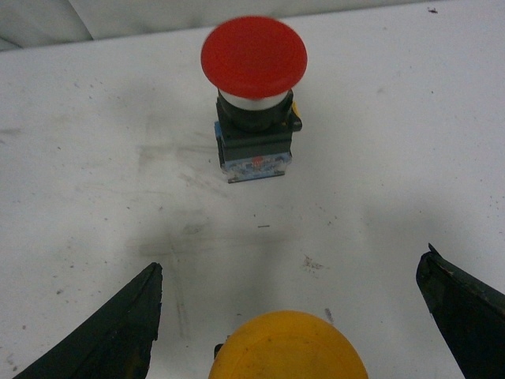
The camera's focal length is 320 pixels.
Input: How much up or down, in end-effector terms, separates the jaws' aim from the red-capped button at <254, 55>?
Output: 5.6 cm up
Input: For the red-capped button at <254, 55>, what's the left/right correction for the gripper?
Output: 0.8 cm to the left
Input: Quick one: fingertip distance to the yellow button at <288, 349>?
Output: 3.1 cm
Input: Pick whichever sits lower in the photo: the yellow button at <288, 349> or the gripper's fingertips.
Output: the yellow button at <288, 349>
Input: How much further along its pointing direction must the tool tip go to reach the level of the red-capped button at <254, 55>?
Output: 4.5 cm
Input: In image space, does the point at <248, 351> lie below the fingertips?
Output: yes
